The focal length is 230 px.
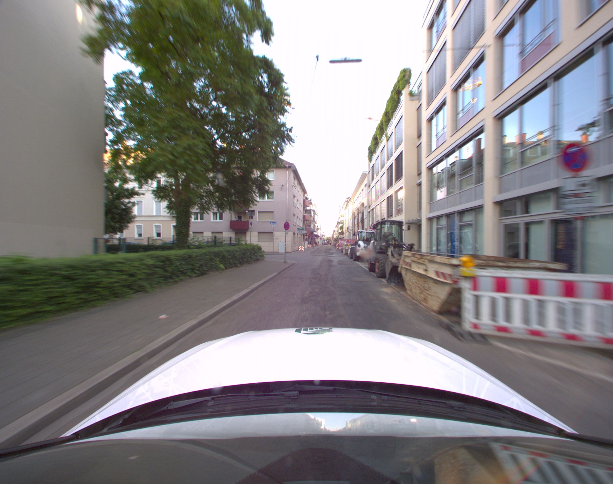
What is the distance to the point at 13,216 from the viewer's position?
6872 mm

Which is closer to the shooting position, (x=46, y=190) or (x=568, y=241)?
(x=568, y=241)

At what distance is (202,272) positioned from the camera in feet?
29.6

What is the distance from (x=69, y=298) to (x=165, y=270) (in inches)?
111

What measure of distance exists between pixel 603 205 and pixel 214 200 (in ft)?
58.4

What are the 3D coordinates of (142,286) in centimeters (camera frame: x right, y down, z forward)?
(-467, 125, 638)

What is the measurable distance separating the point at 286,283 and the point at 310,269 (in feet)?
12.7

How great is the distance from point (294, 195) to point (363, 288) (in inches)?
1149

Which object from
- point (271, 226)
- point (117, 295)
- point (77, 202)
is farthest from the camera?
point (271, 226)

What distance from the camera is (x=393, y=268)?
8.62 m

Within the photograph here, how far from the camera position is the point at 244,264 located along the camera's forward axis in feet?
44.5

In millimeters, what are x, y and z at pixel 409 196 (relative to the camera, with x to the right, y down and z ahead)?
(8509, -3797, 19731)

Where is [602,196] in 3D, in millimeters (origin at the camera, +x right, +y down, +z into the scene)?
(7226, -1076, 5682)

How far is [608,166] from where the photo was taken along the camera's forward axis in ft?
17.6

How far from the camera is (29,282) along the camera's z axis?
3.90 meters

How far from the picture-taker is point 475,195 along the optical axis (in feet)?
34.9

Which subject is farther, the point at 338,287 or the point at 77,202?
the point at 77,202

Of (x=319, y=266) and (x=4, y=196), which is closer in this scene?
(x=4, y=196)

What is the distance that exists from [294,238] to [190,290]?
93.9 ft

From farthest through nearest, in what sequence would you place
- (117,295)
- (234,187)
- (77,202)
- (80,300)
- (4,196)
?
(234,187) > (77,202) > (4,196) > (117,295) > (80,300)

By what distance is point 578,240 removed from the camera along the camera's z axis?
6.27m

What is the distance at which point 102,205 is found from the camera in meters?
11.5

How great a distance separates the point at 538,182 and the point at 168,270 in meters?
12.1
